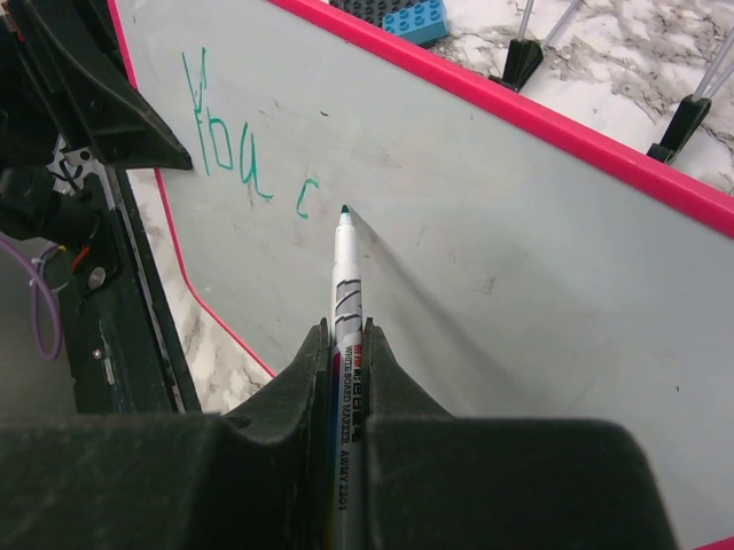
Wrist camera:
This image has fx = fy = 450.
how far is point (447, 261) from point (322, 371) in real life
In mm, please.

73 millimetres

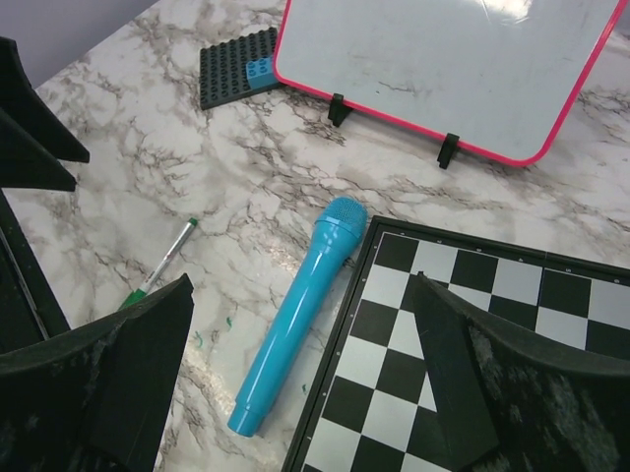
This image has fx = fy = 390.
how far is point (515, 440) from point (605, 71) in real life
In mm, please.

516 millimetres

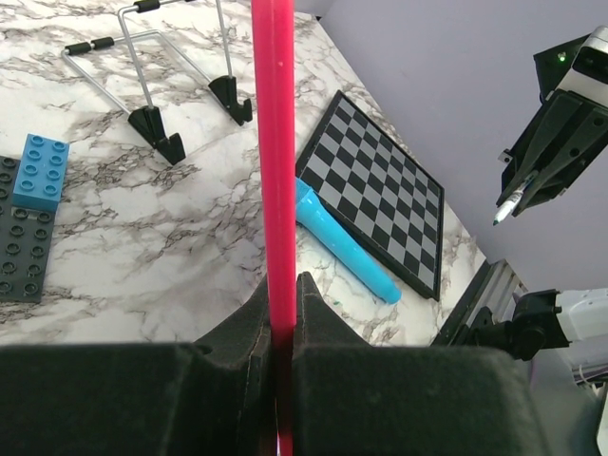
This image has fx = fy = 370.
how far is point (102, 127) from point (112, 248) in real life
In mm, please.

145 millimetres

